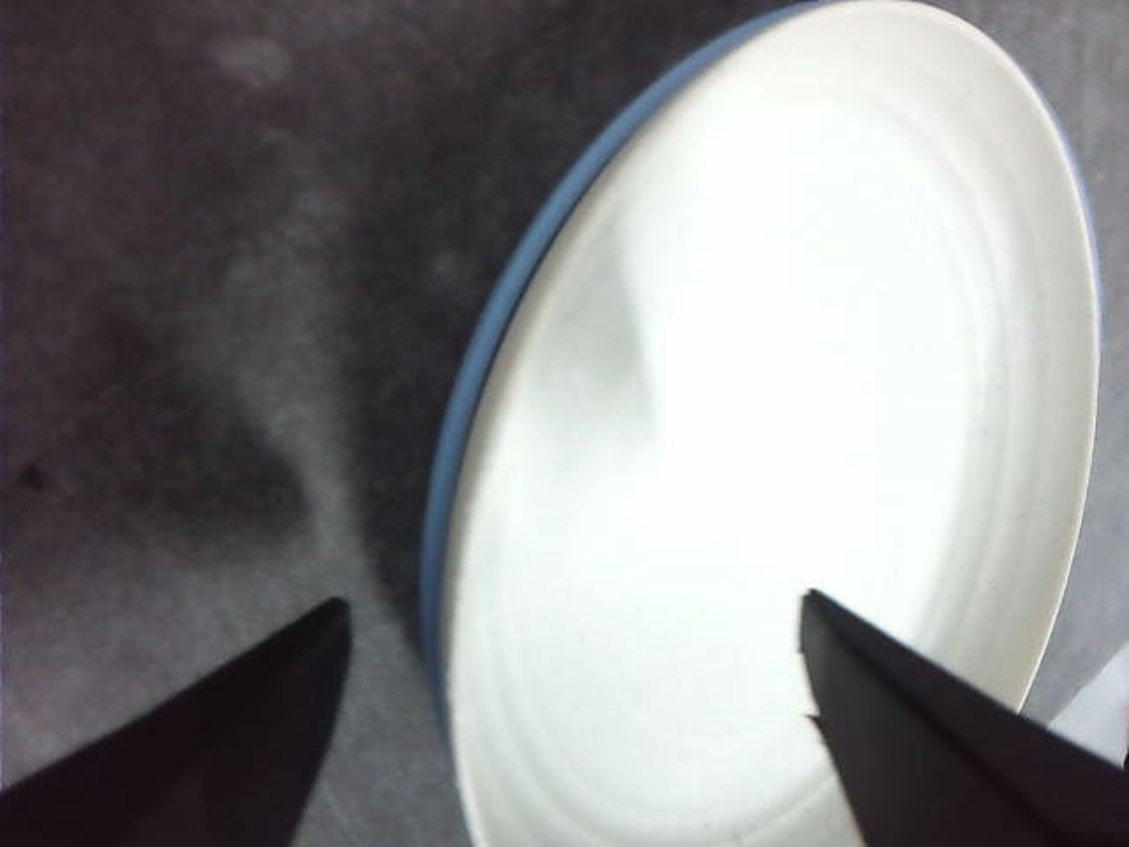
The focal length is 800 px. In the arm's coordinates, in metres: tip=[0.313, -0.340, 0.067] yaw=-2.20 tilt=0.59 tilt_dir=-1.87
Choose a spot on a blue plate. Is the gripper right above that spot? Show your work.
Blue plate: at (463, 442)
Going straight down, the gripper lands at: (505, 565)
Gap right in the image ≈ -0.008 m
Gap up in the image ≈ 0.024 m
Image right, in the arm's axes = (cos(yaw), sin(yaw)) = (cos(-2.20), sin(-2.20)) = (-0.589, -0.808)
Image up, in the arm's axes = (-sin(yaw), cos(yaw)) = (0.808, -0.589)
Move = gap right × image right + gap up × image up = -0.008 × (-0.589, -0.808) + 0.024 × (0.808, -0.589) = (0.024, -0.008) m
New position = tip + move = (0.313, -0.340) + (0.024, -0.008) = (0.337, -0.348) m
Length of the move = √(0.024² + (-0.008)²) = 0.025 m
Lined up (within 0.02 m)? 0.025 ≥ 0.02, so no
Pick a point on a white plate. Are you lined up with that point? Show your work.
White plate: at (794, 442)
Going straight down, the gripper lands at: (505, 565)
Gap right in the image ≈ 0.077 m
Gap up in the image ≈ 0.014 m
Image right, in the arm's axes = (cos(yaw), sin(yaw)) = (cos(-2.20), sin(-2.20)) = (-0.589, -0.808)
Image up, in the arm's axes = (-sin(yaw), cos(yaw)) = (0.808, -0.589)
Move = gap right × image right + gap up × image up = 0.077 × (-0.589, -0.808) + 0.014 × (0.808, -0.589) = (-0.034, -0.070) m
New position = tip + move = (0.313, -0.340) + (-0.034, -0.070) = (0.279, -0.410) m
Length of the move = √((-0.034)² + (-0.070)²) = 0.078 m
Lined up (within 0.02 m)? 0.078 ≥ 0.02, so no
